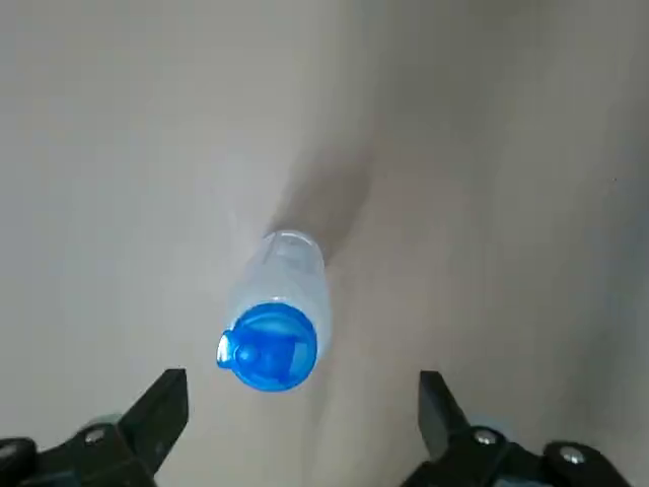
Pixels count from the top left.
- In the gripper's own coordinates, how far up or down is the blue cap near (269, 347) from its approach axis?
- down 1.2 in
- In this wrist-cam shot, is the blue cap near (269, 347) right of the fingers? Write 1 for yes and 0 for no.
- 0
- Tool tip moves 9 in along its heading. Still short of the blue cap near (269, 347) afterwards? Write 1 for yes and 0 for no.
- 0
